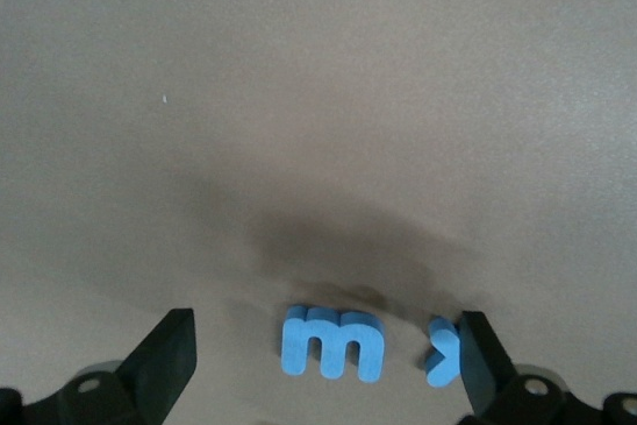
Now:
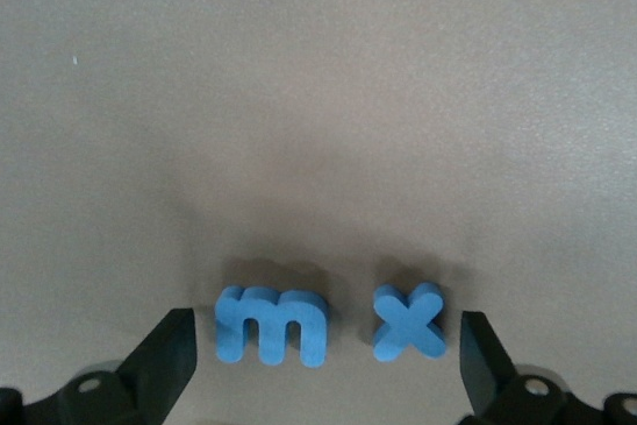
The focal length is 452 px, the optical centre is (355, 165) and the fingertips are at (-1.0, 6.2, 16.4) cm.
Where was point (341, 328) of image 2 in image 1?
[396, 350]
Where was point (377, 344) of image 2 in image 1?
[430, 370]
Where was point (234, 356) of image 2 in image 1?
[297, 369]
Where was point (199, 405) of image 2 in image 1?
[260, 409]
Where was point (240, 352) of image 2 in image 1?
[302, 366]
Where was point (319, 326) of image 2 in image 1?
[377, 346]
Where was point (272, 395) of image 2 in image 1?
[328, 404]
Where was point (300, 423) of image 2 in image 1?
out of view
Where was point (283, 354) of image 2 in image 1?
[342, 370]
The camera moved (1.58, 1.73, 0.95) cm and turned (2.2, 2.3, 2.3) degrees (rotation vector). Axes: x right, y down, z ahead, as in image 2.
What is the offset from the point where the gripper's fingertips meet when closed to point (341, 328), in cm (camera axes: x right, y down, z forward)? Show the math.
Match in image 1: (396, 350)
Lens distortion: small
Without the rotation = (396, 350) rotated by (-2.2, -2.3, -2.3) degrees = (386, 368)
Parallax in x = 386 − 341 = 45 px
Pixels from centre = 386 − 355 = 31 px
Depth = (focal length × move right − pixels from centre × move ahead) / parallax = (452 × 1.58 − 31 × 0.95) / 45 = (714.16 − 29.45) / 45 = 684.71 / 45 = 15.2 cm
Right of the camera = (x − centre x) × depth / focal length = (341 − 355) × 15.2 / 452 = -0.5 cm
Down from the camera = (y − centre y) × depth / focal length = (328 − 165) × 15.2 / 452 = 5.5 cm
Offset = (right, down, depth) − fingertips = (-0.5, 5.5, 15.2) − (-1.0, 6.2, 16.4) = (0.5, -0.7, -1.2) cm
Between the fingers? yes
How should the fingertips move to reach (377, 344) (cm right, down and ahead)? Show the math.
Match in image 1: (430, 370)
Lens distortion: small
Without the rotation = (430, 370) rotated by (-2.2, -2.3, -2.3) degrees = (421, 387)
Parallax in x = 421 − 377 = 44 px
Pixels from centre = 421 − 355 = 66 px
Depth = (focal length × move right − pixels from centre × move ahead) / parallax = (452 × 1.58 − 66 × 0.95) / 44 = (714.16 − 62.7) / 44 = 651.46 / 44 = 14.8 cm
Right of the camera = (x − centre x) × depth / focal length = (377 − 355) × 14.8 / 452 = 0.7 cm
Down from the camera = (y − centre y) × depth / focal length = (344 − 165) × 14.8 / 452 = 5.9 cm
Offset = (right, down, depth) − fingertips = (0.7, 5.9, 14.8) − (-1.0, 6.2, 16.4) = (1.7, -0.3, -1.6) cm
Between the fingers? yes
